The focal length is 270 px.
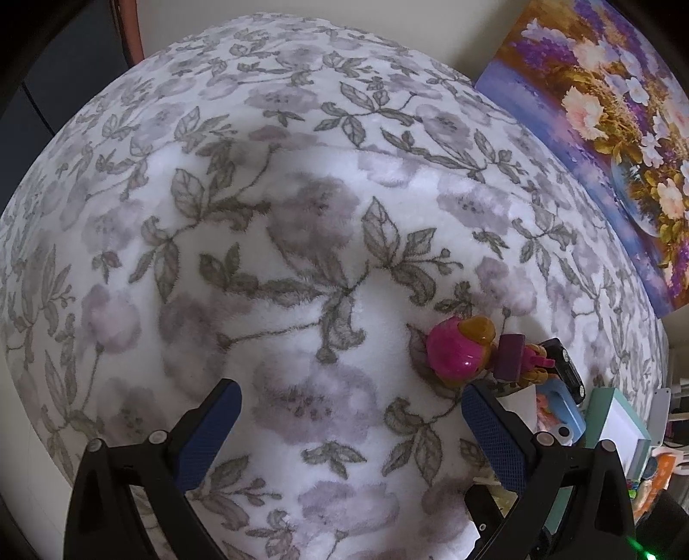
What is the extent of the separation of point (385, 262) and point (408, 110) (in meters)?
0.183

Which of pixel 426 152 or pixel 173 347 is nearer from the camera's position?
pixel 173 347

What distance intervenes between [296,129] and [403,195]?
0.107 m

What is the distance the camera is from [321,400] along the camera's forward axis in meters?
0.144

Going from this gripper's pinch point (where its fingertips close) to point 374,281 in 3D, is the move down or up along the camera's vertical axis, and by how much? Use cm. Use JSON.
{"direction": "up", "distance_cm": 4.9}

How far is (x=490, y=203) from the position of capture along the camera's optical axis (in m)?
0.195

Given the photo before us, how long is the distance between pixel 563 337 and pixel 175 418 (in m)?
0.315

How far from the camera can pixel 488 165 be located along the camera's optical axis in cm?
21.7

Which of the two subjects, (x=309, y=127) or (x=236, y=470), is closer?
(x=236, y=470)

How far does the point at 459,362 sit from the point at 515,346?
35 mm

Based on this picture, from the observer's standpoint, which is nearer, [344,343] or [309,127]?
[344,343]

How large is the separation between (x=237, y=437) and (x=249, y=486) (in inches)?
1.32

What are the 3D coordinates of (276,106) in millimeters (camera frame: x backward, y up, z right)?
(-190, 183, -67)

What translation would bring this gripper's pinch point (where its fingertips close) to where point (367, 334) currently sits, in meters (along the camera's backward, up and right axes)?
(-0.027, 0.016, 0.012)

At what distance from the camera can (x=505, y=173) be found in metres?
0.219

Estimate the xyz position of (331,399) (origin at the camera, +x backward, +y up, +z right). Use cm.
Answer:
(-14.6, -5.5, -1.0)

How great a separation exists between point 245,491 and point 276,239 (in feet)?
0.529

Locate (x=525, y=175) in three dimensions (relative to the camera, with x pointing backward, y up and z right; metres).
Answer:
(-0.227, 0.145, 0.201)

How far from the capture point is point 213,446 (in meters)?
0.078

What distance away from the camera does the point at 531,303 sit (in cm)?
18.7

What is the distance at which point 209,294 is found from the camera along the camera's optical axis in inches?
5.75

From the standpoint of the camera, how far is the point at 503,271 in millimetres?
188

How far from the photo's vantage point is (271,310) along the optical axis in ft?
0.495

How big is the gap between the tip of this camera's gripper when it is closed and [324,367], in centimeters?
2.3

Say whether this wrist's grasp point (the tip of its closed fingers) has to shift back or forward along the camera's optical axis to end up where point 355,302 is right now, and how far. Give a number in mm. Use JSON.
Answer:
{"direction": "forward", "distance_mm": 30}
